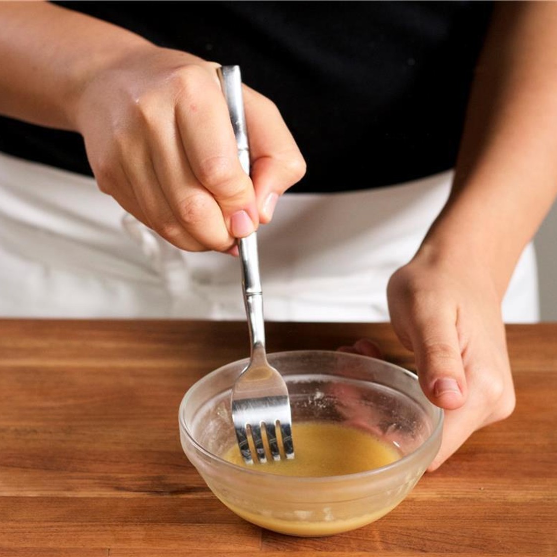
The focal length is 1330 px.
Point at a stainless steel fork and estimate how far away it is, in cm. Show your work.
Pixel: (256, 377)
Edge pixels: (231, 66), (265, 461)
Size in the image = √((265 − 231)² + (461 − 66)²) = 396 px
True size ≈ 18.3 cm
Distance = focal length × true size ÷ size in the image = 1330 × 18.3 ÷ 396 = 61.5 cm
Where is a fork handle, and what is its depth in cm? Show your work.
Pixel: (251, 240)
Edge pixels: (232, 66), (257, 354)
Size in the image = √((257 − 232)² + (354 − 66)²) = 289 px
True size ≈ 13.5 cm
Distance = focal length × true size ÷ size in the image = 1330 × 13.5 ÷ 289 = 62.1 cm
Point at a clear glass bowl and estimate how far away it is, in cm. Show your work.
Pixel: (315, 401)
Edge pixels: (187, 453), (441, 428)
Size in the image = √((441 − 187)² + (453 − 428)²) = 255 px
True size ≈ 12.0 cm
Distance = focal length × true size ÷ size in the image = 1330 × 12.0 ÷ 255 = 62.6 cm
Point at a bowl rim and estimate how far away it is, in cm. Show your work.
Pixel: (313, 478)
Edge pixels: (180, 425), (440, 429)
Size in the image = √((440 − 180)² + (429 − 425)²) = 260 px
True size ≈ 10.9 cm
Distance = focal length × true size ÷ size in the image = 1330 × 10.9 ÷ 260 = 55.8 cm
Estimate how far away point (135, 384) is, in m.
0.706
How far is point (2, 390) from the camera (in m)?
0.698
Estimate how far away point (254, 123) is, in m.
0.618
